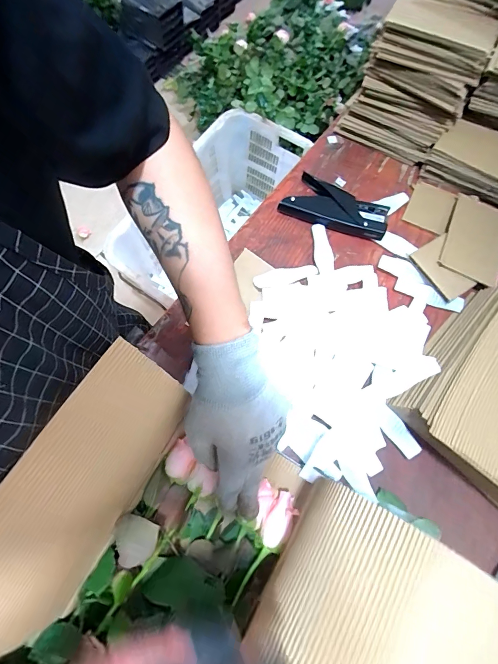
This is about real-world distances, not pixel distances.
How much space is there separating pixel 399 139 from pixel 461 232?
0.179m

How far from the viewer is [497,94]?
19.56 inches

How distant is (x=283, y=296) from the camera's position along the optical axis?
19.63 inches

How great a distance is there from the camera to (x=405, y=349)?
456 millimetres

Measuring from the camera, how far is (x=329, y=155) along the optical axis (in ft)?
1.932

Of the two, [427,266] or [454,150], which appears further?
[454,150]

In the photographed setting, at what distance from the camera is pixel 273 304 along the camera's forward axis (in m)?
0.492

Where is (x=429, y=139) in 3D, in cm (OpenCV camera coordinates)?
(27.4, -29.3, 54.9)

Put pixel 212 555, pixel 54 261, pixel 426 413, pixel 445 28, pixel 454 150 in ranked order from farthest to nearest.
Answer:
pixel 454 150 > pixel 445 28 > pixel 426 413 > pixel 212 555 > pixel 54 261

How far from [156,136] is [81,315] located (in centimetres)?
15.0

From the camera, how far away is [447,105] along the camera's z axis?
50.9cm

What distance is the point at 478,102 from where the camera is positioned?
0.514m

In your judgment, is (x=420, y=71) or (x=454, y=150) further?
(x=454, y=150)

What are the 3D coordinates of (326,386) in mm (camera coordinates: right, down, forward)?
(94, 66, 452)

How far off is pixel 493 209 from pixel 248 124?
0.947 m

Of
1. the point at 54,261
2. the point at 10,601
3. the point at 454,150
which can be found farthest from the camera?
the point at 454,150

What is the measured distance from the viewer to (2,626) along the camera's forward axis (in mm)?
234

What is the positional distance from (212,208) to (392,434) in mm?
334

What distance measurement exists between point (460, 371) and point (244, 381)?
0.870 ft

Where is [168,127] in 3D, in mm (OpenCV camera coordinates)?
(-64, -163, 282)

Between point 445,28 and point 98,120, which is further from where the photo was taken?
point 445,28

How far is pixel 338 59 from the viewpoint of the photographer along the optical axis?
5.230 feet

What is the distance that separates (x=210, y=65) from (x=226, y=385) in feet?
5.445
